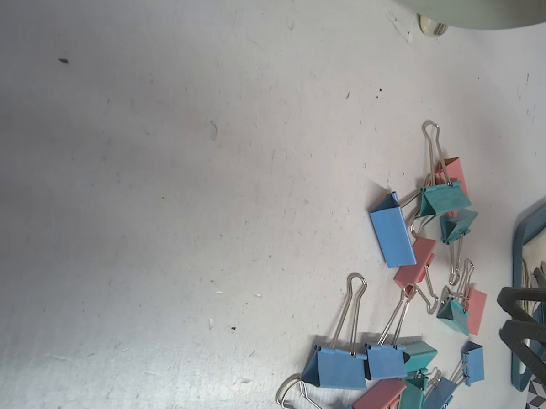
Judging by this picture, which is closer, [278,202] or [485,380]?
[278,202]

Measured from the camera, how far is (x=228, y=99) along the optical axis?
177 mm

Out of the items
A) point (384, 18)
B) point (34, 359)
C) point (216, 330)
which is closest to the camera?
point (34, 359)

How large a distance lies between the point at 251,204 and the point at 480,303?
32.9 centimetres

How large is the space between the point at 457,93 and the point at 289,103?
0.22 metres

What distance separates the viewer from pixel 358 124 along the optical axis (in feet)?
0.75

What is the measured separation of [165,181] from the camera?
16.2 cm

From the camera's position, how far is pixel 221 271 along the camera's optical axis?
17.5cm

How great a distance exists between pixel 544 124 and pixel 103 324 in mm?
679

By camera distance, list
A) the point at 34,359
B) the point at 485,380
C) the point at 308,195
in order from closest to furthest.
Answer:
the point at 34,359 → the point at 308,195 → the point at 485,380

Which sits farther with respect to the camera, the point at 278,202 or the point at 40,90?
the point at 278,202

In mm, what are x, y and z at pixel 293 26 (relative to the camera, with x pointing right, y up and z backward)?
(15, 98, -197)

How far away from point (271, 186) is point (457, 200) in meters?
0.19

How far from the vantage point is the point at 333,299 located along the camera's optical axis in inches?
8.56

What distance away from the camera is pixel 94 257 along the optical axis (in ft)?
0.48

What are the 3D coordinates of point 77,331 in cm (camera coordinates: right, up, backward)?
(-7.9, -5.1, -14.4)

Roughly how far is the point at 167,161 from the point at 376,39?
17.7 cm

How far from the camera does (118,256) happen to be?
0.15 metres

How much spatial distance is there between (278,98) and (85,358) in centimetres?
15.4

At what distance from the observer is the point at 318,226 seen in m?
0.21

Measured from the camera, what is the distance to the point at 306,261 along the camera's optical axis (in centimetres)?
20.4

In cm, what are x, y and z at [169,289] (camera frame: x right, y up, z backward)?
(-4.9, -4.1, -16.2)

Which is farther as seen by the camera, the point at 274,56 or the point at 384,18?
the point at 384,18
